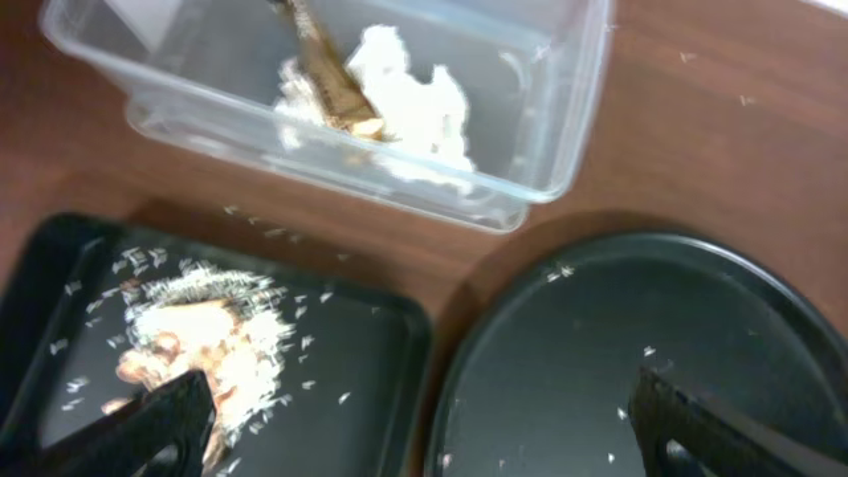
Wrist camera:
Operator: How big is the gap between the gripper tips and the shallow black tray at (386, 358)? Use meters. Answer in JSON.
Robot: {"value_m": 0.231}
